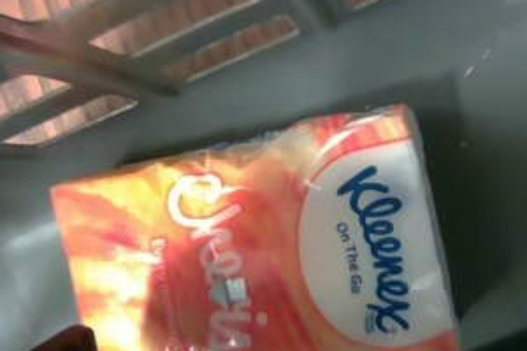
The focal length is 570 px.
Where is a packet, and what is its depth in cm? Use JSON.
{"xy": [252, 246], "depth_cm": 10.5}
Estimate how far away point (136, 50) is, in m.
0.091
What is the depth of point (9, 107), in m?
0.094
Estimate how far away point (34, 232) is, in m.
0.141
